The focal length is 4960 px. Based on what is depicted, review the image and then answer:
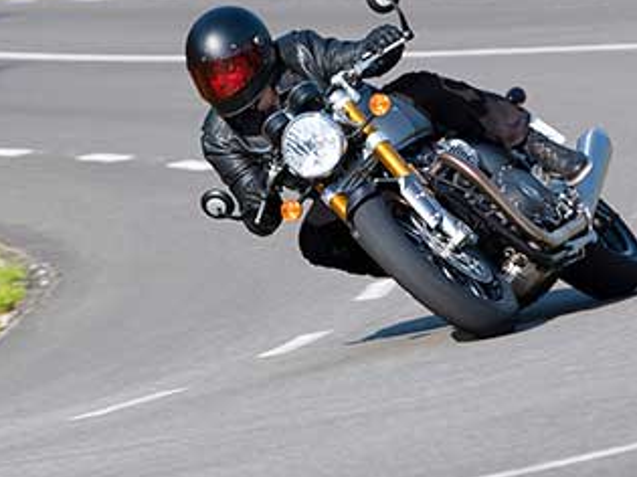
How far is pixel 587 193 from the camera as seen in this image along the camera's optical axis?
19.5 metres

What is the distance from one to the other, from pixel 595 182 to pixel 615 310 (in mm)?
653

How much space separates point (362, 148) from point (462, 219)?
0.49 metres

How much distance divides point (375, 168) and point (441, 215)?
1.28ft

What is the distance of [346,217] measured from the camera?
61.2 feet

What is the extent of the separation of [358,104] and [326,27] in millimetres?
26977

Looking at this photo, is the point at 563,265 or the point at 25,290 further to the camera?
the point at 25,290

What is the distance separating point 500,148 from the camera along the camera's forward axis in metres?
19.6

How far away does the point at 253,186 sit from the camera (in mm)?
19437

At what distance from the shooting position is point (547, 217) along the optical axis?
19015mm

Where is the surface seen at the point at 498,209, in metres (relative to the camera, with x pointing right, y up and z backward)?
(0.68, 0.11, -18.88)

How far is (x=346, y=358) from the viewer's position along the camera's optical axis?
20.6 meters

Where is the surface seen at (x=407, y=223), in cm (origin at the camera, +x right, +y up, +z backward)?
(34, 6, -1892)

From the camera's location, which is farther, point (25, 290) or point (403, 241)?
point (25, 290)

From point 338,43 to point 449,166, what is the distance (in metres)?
0.91

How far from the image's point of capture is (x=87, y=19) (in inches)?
2192

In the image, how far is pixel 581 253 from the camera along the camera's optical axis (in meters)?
19.7

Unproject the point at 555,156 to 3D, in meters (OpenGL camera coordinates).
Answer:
(0.94, 0.33, -19.72)

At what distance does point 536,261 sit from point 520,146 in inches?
22.8

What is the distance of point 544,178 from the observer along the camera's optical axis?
1962 centimetres
